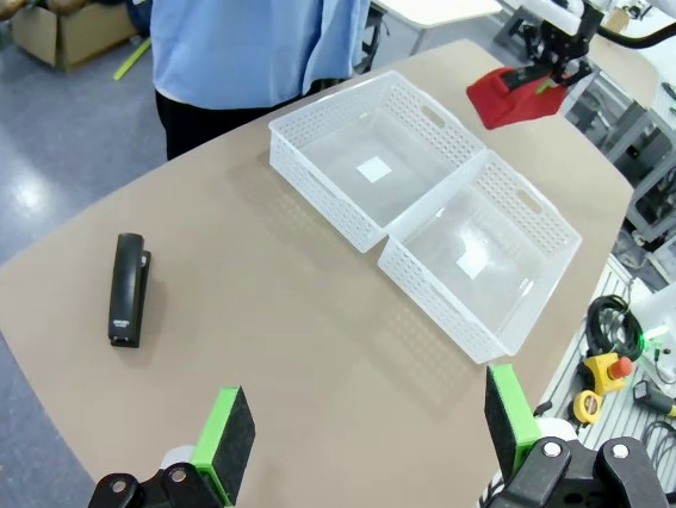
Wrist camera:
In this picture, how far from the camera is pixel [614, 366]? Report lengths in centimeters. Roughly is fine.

69 cm.

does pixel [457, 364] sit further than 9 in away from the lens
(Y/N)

Y.

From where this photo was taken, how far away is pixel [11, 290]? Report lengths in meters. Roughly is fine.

0.41 m.

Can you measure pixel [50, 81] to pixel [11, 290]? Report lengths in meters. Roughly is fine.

1.93 m.

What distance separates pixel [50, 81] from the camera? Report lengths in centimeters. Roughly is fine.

173 cm.

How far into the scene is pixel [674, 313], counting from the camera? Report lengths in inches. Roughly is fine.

29 in.

